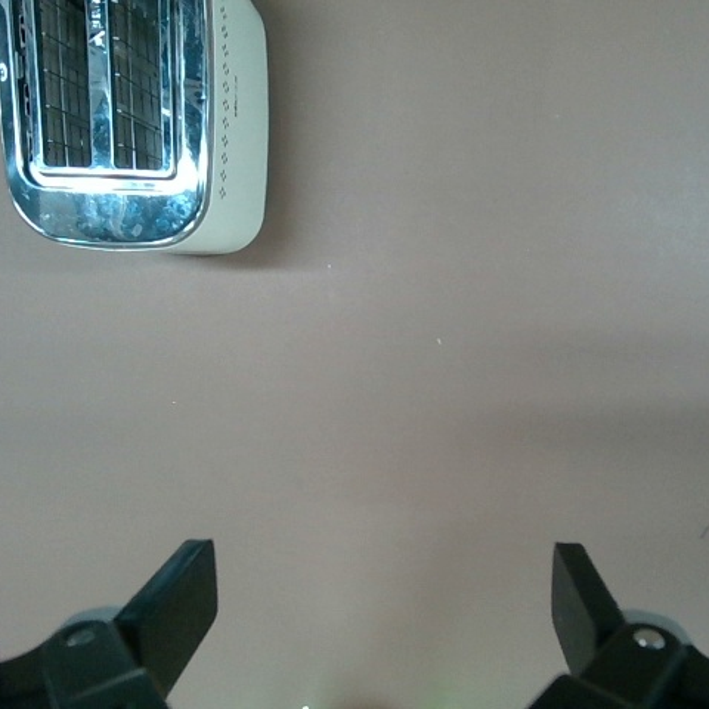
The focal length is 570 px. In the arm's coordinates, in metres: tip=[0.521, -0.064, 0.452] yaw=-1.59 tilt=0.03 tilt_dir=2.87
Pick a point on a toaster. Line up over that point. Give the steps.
Toaster: at (127, 120)
Going straight down, the gripper lands at: (414, 368)
Gap right in the image: about -0.210 m
Gap up in the image: about 0.215 m
Image right, in the arm's axes = (cos(yaw), sin(yaw)) = (cos(-1.59), sin(-1.59)) = (-0.019, -1.000)
Image up, in the arm's axes = (-sin(yaw), cos(yaw)) = (1.000, -0.019)
Move = gap right * image right + gap up * image up = -0.210 * (-0.019, -1.000) + 0.215 * (1.000, -0.019) = (0.219, 0.206) m
New position = tip + move = (0.521, -0.064) + (0.219, 0.206) = (0.740, 0.142) m
Length of the move = sqrt(0.219^2 + 0.206^2) = 0.301 m
Lined up already (within 0.02 m)? 0.301 >= 0.02, so no
